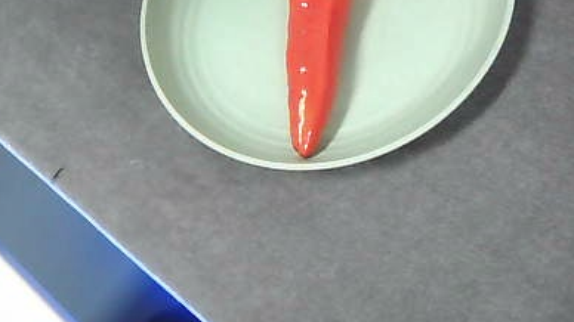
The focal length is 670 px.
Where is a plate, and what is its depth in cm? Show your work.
Position in the image: (426, 34)
Endpoints: (139, 26), (510, 18)
Size in pixels = sqrt((510 - 139)^2 + (26 - 18)^2) = 371 px
Physical size ≈ 19.5 cm
Depth = focal length * physical size / size in pixels = 670 * 19.5 / 371 = 35.2 cm
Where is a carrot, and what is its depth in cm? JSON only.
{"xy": [321, 12], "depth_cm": 34.8}
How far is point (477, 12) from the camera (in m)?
0.344
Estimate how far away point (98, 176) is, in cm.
39.4
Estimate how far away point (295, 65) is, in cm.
35.1
